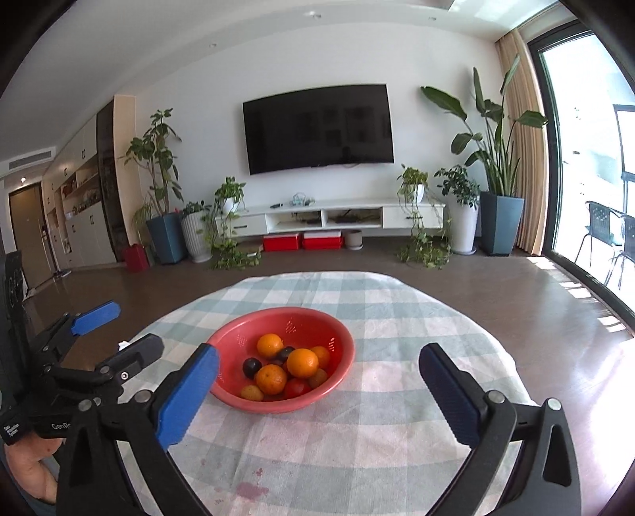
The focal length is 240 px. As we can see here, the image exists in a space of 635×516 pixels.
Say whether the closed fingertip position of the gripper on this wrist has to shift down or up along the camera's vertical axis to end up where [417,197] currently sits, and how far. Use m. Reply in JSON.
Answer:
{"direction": "up", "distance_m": 0.657}

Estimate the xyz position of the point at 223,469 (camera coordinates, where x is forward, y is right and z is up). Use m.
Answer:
(0.181, -0.100, -0.205)

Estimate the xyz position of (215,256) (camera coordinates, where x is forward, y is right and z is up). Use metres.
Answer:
(2.398, -1.084, 0.205)

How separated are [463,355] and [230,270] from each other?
1.997 meters

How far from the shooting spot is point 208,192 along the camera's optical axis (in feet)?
7.642

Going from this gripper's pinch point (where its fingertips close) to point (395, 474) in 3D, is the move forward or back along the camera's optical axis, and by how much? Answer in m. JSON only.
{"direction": "forward", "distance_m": 0.040}

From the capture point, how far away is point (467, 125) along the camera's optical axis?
1504 millimetres

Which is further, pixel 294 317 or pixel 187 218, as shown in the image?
pixel 187 218

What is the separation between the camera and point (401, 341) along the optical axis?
356mm

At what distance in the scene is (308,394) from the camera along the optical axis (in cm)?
21.6

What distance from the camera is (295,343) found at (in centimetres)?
36.6

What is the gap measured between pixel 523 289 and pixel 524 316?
0.360 metres

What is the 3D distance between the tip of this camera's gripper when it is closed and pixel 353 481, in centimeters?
16.8

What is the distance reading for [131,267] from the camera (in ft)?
7.548

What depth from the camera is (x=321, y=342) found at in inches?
13.51

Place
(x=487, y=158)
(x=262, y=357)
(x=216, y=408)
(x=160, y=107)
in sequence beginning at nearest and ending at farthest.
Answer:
1. (x=216, y=408)
2. (x=262, y=357)
3. (x=487, y=158)
4. (x=160, y=107)

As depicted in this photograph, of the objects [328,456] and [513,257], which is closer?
[328,456]

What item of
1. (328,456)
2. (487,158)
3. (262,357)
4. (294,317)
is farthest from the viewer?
(487,158)

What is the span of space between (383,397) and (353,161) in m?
2.107

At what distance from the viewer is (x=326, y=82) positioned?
1731 mm

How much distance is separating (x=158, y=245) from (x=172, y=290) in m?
0.859

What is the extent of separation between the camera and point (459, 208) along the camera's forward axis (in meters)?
1.693

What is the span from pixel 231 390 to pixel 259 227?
1.969 m

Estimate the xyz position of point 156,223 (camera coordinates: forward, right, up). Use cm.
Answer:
(214.7, -173.1, 56.1)

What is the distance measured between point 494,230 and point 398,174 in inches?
39.73

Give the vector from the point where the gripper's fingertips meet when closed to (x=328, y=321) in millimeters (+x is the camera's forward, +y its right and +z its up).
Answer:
(209, 14, -27)

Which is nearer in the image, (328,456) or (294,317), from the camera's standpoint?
(328,456)
